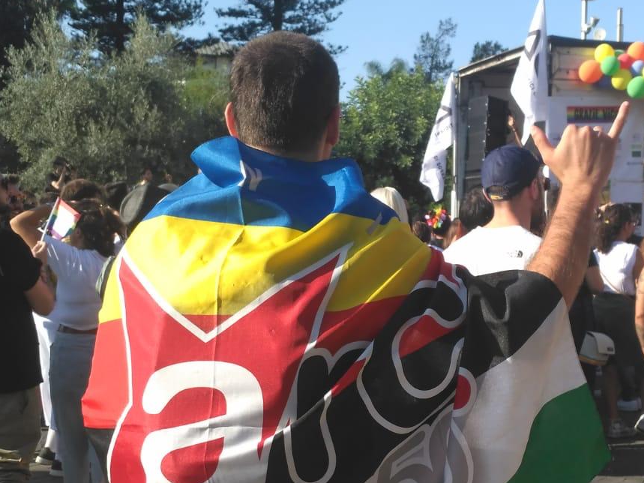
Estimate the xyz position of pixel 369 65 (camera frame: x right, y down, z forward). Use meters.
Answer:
(1.80, -6.46, 36.35)

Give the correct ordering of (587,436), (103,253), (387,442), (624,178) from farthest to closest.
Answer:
1. (624,178)
2. (103,253)
3. (587,436)
4. (387,442)

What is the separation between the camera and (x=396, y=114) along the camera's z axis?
91.9 ft

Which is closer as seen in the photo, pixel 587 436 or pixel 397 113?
pixel 587 436

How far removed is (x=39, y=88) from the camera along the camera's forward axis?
98.2ft

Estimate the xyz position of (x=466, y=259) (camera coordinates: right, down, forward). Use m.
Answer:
(0.55, 0.07, 3.69)

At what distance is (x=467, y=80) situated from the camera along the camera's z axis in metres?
10.6

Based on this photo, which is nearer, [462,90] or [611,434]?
[611,434]

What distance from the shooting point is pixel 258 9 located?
39474 mm

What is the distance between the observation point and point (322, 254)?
4.98 feet

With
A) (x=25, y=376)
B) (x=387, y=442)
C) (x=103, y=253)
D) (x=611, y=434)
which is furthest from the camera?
(x=611, y=434)

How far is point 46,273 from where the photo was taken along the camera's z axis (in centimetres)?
627

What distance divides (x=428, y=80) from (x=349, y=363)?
1654 inches

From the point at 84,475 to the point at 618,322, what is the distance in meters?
4.29

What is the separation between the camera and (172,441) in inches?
59.0

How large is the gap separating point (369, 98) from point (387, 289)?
1089 inches

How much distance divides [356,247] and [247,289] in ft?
0.61

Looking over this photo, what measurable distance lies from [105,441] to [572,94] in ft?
27.5

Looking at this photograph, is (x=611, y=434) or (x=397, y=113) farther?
(x=397, y=113)

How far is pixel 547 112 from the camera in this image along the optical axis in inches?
361

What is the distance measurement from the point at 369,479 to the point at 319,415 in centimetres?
14

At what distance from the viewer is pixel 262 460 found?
1461 mm

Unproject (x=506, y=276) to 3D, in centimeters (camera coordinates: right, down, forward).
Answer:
(31, 6, 164)
